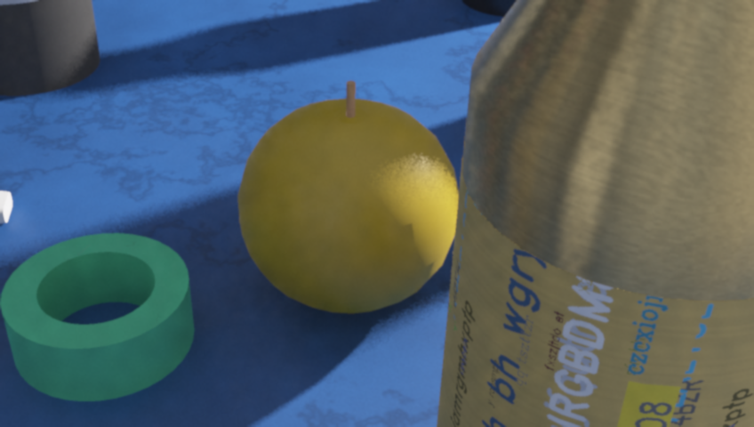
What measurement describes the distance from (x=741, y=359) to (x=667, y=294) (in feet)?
0.06

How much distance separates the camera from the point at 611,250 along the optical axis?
13.2 centimetres

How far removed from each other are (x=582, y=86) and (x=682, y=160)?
1.6 cm

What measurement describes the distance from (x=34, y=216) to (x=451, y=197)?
0.15 metres

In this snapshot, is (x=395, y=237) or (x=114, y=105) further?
(x=114, y=105)

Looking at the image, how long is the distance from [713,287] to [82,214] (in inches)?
9.56

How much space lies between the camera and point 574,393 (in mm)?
148

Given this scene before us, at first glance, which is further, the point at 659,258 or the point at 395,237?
the point at 395,237

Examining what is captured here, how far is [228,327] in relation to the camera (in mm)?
279

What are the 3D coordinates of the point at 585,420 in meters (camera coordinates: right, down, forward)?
(0.033, 0.033, 0.150)

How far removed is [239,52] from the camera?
1.423ft

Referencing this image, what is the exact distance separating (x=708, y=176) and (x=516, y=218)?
1.14 inches

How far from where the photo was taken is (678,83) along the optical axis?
122 mm

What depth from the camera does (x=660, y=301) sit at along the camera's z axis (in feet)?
0.44

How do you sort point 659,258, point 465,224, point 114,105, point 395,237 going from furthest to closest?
point 114,105 → point 395,237 → point 465,224 → point 659,258

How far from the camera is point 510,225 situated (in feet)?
0.47

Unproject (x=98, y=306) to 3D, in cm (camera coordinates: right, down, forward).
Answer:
(-8.4, 2.8, 28.5)

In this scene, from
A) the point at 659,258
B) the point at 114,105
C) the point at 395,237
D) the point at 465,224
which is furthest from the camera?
the point at 114,105

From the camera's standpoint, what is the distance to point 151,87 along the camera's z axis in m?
0.40

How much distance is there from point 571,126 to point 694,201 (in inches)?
0.75

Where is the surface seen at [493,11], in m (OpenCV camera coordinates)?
(0.059, -0.102, 0.477)

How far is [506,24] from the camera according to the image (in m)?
0.15
